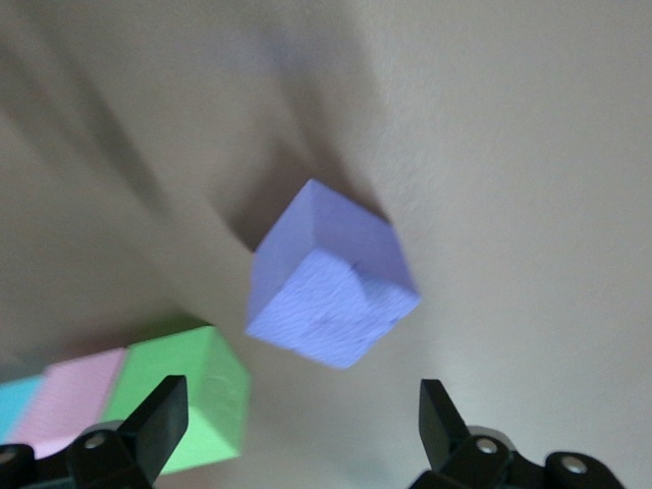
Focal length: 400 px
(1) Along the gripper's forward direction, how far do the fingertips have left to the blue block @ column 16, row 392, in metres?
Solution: 0.099 metres
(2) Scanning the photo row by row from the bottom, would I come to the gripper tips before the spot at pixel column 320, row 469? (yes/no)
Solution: no
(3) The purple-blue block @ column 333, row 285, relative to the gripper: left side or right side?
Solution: right
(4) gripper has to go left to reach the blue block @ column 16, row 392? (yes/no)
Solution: yes
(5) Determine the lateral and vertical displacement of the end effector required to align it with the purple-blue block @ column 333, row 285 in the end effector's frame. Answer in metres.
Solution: right: 0.012 metres and up: 0.046 metres
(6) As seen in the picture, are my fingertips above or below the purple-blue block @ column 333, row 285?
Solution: below
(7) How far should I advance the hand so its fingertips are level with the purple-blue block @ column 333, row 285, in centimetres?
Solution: 0.7 centimetres
